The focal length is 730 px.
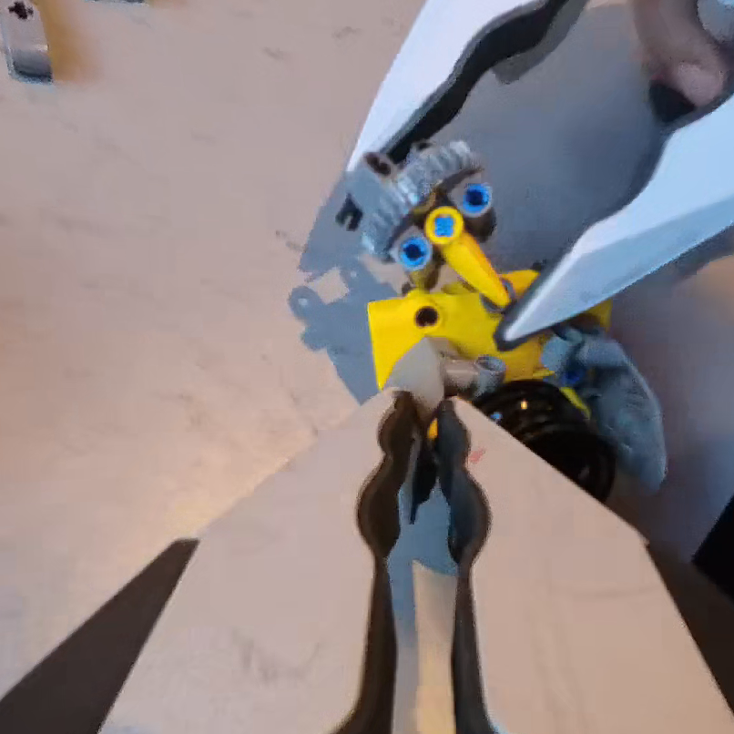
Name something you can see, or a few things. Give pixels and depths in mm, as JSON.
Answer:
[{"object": "small yellow-grey assembly", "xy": [449, 299], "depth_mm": 165}, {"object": "table", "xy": [46, 355], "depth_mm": 165}]

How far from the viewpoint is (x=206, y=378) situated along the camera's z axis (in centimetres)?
17.3

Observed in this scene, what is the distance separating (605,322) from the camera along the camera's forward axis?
0.595ft

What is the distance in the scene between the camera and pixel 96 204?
182mm

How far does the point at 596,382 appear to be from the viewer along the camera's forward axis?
0.519 feet

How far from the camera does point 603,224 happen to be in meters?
0.15

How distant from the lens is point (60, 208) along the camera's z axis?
0.18 m

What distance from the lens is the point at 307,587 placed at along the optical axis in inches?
3.38
